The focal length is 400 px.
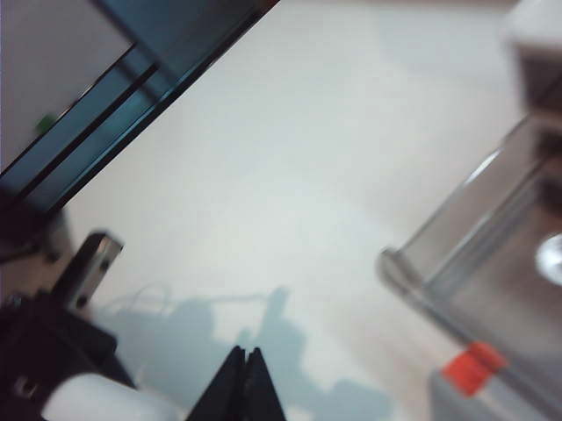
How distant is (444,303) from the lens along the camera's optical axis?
0.286 m

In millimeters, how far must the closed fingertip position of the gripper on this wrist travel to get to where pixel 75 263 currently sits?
140

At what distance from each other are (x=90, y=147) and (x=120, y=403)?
2.619 metres

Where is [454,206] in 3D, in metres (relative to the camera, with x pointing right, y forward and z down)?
(0.095, 0.225, -0.002)

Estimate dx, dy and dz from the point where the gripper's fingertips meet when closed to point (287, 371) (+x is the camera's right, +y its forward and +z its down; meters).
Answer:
(0.010, 0.223, 0.092)

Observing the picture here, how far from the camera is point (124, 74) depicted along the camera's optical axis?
8.054 ft

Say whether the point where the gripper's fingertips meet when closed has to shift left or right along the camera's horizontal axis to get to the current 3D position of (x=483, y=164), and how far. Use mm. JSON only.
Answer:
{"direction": "right", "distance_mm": 120}

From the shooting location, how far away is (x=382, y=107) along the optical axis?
445mm

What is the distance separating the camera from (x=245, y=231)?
0.443m

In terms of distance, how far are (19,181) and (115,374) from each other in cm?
255.5

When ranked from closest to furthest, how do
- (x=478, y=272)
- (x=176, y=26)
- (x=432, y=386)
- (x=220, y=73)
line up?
(x=432, y=386) → (x=478, y=272) → (x=220, y=73) → (x=176, y=26)

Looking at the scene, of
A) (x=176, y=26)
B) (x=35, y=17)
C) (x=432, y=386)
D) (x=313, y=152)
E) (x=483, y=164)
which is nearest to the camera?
(x=483, y=164)

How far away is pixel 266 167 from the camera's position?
49.1 centimetres

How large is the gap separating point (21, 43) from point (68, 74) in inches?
10.20

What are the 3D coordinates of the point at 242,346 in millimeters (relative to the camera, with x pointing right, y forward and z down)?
(-38, 354, 122)

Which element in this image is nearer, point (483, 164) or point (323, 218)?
point (483, 164)

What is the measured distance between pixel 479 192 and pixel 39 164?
102.31 inches

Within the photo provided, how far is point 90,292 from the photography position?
198 mm

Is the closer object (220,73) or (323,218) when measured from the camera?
(323,218)

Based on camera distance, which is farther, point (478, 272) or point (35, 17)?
point (35, 17)

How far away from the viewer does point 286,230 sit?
41.0 cm

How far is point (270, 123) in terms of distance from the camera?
0.545m

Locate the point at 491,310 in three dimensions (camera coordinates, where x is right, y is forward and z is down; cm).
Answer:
(13.7, 26.8, 6.7)

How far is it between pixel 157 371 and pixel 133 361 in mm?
42

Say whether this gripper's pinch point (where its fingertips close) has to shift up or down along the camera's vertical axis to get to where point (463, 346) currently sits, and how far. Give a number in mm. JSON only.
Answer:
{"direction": "down", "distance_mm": 28}

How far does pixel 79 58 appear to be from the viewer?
87.93 inches

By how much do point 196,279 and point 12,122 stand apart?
224.8 cm
